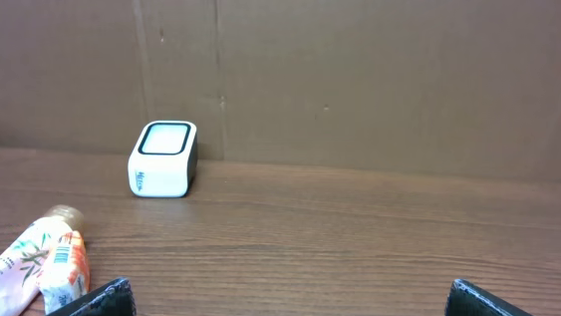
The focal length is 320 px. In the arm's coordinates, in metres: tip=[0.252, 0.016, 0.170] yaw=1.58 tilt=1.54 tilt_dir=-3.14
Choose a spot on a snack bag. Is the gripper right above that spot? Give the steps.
Snack bag: pixel (64, 275)
Spot straight below the gripper: below the image
Error right in the image ≈ -0.192 m
Error up in the image ≈ 0.143 m
Image right, in the arm's axes = (cos(yaw), sin(yaw)) = (cos(1.58), sin(1.58)) = (-0.009, 1.000)
Image up, in the arm's axes = (-sin(yaw), cos(yaw)) = (-1.000, -0.009)
Move = error right × image right + error up × image up = -0.192 × (-0.009, 1.000) + 0.143 × (-1.000, -0.009) = (-0.141, -0.193) m
Target = tip + move = (0.252, 0.016) + (-0.141, -0.193) = (0.111, -0.177) m
Distance to move = √((-0.141)² + (-0.193)²) = 0.239 m
Lined up (within 0.02 m)? 0.239 ≥ 0.02, so no
